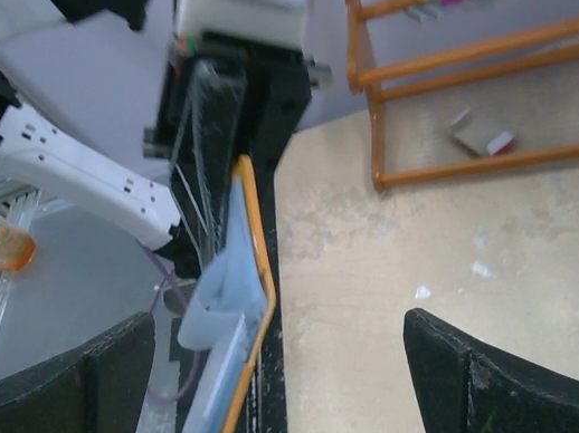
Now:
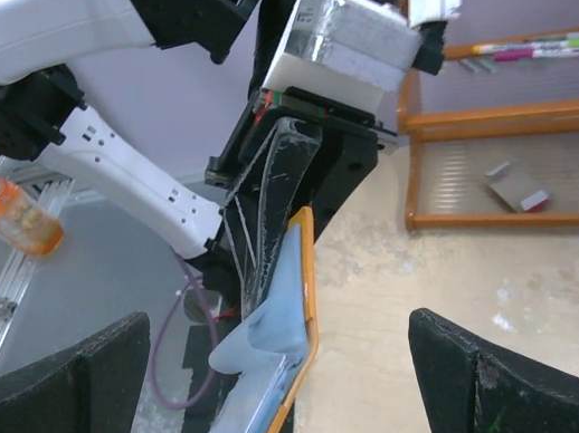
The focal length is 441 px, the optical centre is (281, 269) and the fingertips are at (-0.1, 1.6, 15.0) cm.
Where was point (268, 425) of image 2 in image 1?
[234, 389]
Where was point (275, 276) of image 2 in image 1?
[227, 238]
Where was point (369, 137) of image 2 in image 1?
[299, 75]
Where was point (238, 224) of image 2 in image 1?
[185, 194]
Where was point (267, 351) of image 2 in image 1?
[228, 313]
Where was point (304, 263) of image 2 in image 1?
[250, 216]
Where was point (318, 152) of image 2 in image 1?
[245, 96]
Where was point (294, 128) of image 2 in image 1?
[213, 70]
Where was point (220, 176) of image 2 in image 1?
[158, 147]
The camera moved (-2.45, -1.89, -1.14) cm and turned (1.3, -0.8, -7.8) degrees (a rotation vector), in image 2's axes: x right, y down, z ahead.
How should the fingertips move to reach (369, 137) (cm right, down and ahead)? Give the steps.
Same point in image 1: (299, 75)
Lens distortion: small
Without the rotation = (299, 75) rotated by (-1.3, 0.8, 7.8) degrees = (330, 91)
Shift in y = 91 - 137 = -46 px
Pixels from centre = 91 - 269 = -178 px
Depth = (focal length * move down - pixels from centre * move ahead) / shift = (441 * (-1.89) - (-178) * (-1.14)) / (-46) = (-833.49 - 202.92) / (-46) = -1036.41 / (-46) = 22.5 cm
Right of the camera = (x - centre x) * depth / focal length = (369 - 281) * 22.5 / 441 = 4.5 cm
Down from the camera = (y - centre y) * depth / focal length = (137 - 269) * 22.5 / 441 = -6.7 cm
From the fingertips = (right, down, depth) - fingertips = (4.5, -6.7, 22.5) - (-0.1, 1.6, 15.0) = (4.6, -8.3, 7.5) cm
Between the fingers? no
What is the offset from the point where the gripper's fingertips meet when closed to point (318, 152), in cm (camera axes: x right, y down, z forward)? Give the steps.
Same point in image 1: (245, 96)
Lens distortion: small
Without the rotation = (245, 96) rotated by (-1.3, 0.8, 7.8) degrees = (274, 105)
Shift in y = 105 - 152 = -47 px
Pixels from centre = 105 - 269 = -164 px
Depth = (focal length * move down - pixels from centre * move ahead) / shift = (441 * (-1.89) - (-164) * (-1.14)) / (-47) = (-833.49 - 186.96) / (-47) = -1020.45 / (-47) = 21.7 cm
Right of the camera = (x - centre x) * depth / focal length = (318 - 281) * 21.7 / 441 = 1.8 cm
Down from the camera = (y - centre y) * depth / focal length = (152 - 269) * 21.7 / 441 = -5.8 cm
From the fingertips = (right, down, depth) - fingertips = (1.8, -5.8, 21.7) - (-0.1, 1.6, 15.0) = (1.9, -7.4, 6.7) cm
Between the fingers? no
